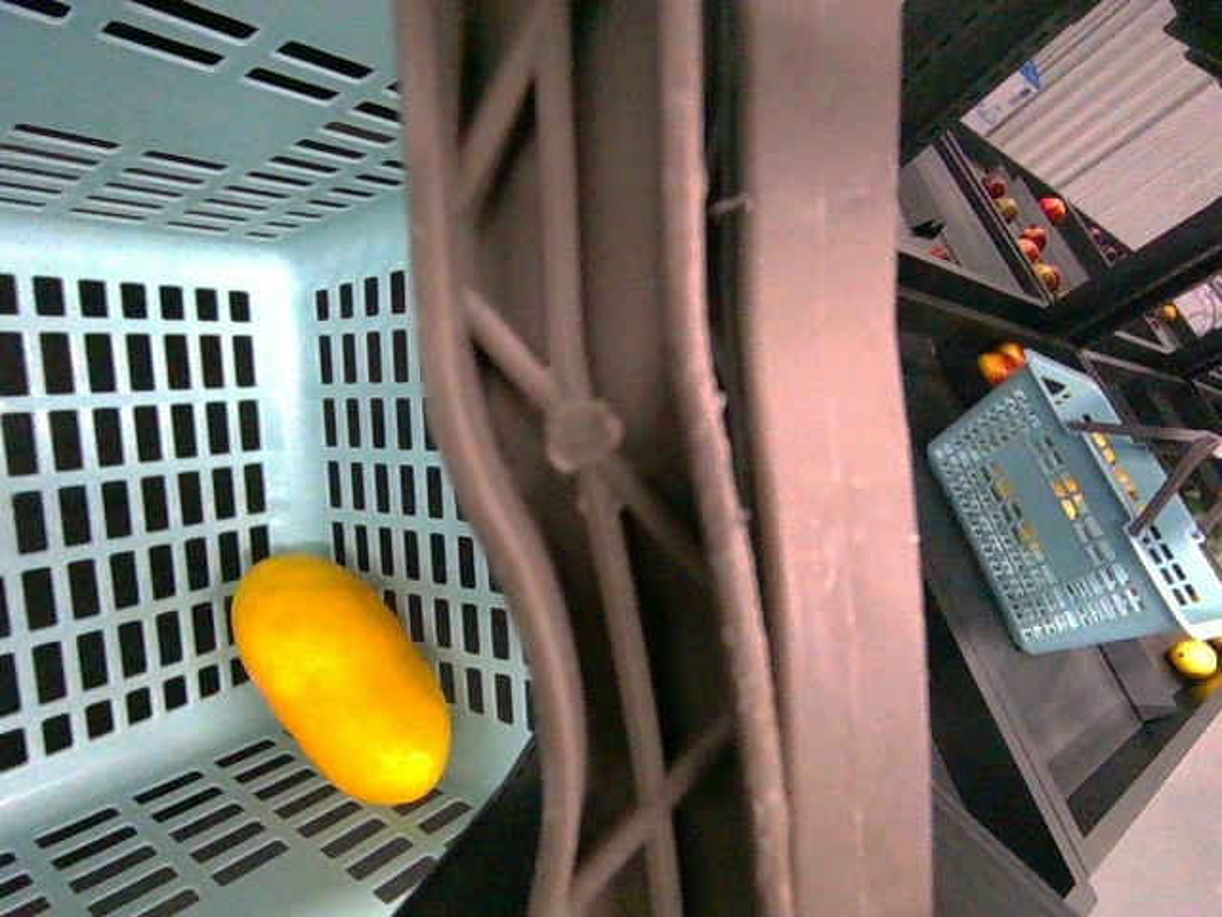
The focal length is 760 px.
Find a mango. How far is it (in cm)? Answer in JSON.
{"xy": [340, 679], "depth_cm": 27.2}
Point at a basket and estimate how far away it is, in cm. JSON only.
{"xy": [115, 383], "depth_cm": 27.9}
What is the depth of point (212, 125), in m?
0.199
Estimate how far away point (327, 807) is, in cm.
26.9
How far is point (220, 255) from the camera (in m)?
0.299
